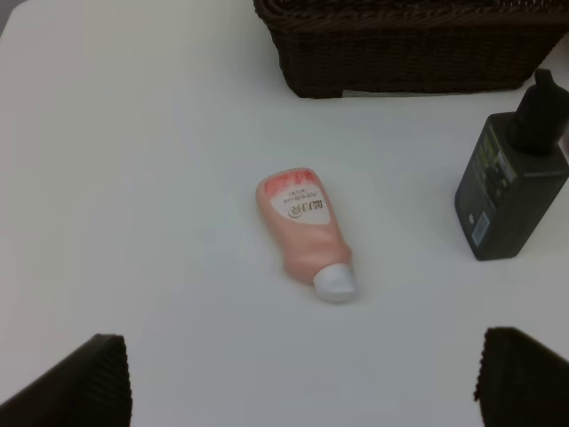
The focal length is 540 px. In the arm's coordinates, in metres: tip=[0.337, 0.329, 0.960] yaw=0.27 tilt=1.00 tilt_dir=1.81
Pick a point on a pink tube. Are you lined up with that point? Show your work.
Pink tube: pixel (304, 230)
Going straight down, the gripper lands: below the picture
Error right in the picture ≈ 0.020 m
Error up in the picture ≈ 0.172 m
Picture right, in the arm's axes = (cos(yaw), sin(yaw)) = (cos(0.27), sin(0.27)) = (0.964, 0.267)
Picture up, in the arm's axes = (-sin(yaw), cos(yaw)) = (-0.267, 0.964)
Move = error right · picture right + error up · picture up = 0.020 · (0.964, 0.267) + 0.172 · (-0.267, 0.964) = (-0.027, 0.171) m
Goal = tip + move = (0.337, 0.329) + (-0.027, 0.171) = (0.310, 0.500) m
Distance to move = √((-0.027)² + 0.171²) = 0.173 m
Lined up (within 0.02 m)? 0.173 ≥ 0.02, so no
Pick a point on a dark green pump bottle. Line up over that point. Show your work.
Dark green pump bottle: pixel (512, 191)
Going straight down, the gripper lands: below the picture
Error right in the picture ≈ 0.151 m
Error up in the picture ≈ 0.168 m
Picture right, in the arm's axes = (cos(yaw), sin(yaw)) = (cos(0.27), sin(0.27)) = (0.964, 0.267)
Picture up, in the arm's axes = (-sin(yaw), cos(yaw)) = (-0.267, 0.964)
Move = error right · picture right + error up · picture up = 0.151 · (0.964, 0.267) + 0.168 · (-0.267, 0.964) = (0.101, 0.202) m
Goal = tip + move = (0.337, 0.329) + (0.101, 0.202) = (0.438, 0.531) m
Distance to move = √(0.101² + 0.202²) = 0.226 m
Lined up before the move (within 0.02 m)? 0.226 ≥ 0.02, so no
